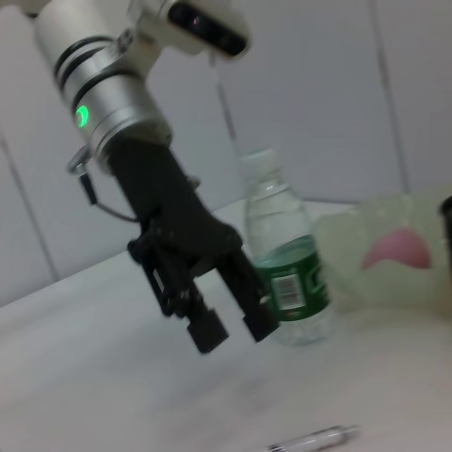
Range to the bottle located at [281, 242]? 19.3 inches
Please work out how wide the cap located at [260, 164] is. 0.8 inches
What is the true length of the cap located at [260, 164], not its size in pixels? 1.2 inches
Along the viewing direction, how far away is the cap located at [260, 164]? 18.9 inches
